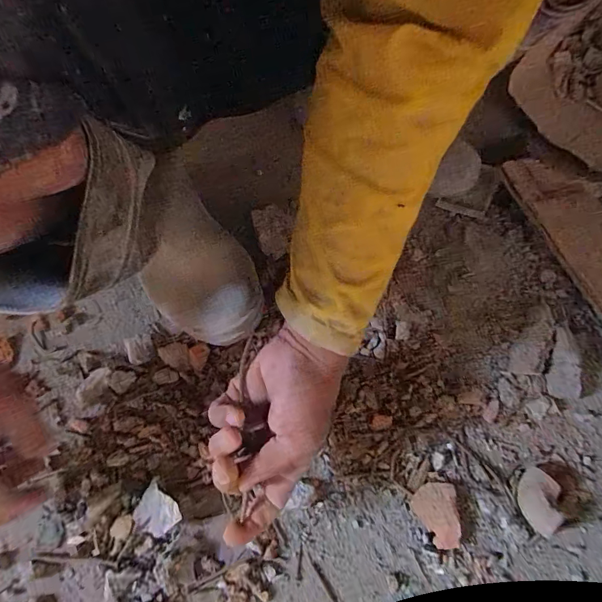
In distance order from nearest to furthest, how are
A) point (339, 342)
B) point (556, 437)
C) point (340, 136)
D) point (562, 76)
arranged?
1. point (340, 136)
2. point (339, 342)
3. point (556, 437)
4. point (562, 76)

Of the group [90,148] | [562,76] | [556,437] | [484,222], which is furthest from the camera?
[562,76]

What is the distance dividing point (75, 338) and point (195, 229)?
0.178m

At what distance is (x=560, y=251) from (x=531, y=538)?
0.288 metres

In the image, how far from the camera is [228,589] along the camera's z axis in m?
0.326

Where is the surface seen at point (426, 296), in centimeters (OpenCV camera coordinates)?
(14.0, -0.5, 44.0)

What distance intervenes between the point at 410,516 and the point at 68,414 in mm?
335

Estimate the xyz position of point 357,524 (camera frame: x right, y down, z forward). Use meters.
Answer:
(0.050, 0.198, 0.350)

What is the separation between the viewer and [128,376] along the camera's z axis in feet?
1.261

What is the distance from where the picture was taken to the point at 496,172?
0.477m

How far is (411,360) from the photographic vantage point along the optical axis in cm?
40.3

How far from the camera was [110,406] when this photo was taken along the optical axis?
1.252ft

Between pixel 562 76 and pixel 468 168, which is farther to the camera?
pixel 562 76

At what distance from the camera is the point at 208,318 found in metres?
0.380

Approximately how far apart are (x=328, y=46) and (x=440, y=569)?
40.7cm

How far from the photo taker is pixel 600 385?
15.91 inches

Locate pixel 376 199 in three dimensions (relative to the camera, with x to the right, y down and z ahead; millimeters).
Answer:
(47, -63, 246)

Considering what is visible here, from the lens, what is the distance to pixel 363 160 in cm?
24.2

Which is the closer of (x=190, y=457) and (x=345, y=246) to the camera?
(x=345, y=246)

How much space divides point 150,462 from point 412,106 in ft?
1.178

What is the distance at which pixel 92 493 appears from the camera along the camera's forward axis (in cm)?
35.0

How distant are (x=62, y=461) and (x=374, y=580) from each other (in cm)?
29.6

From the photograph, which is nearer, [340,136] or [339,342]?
[340,136]
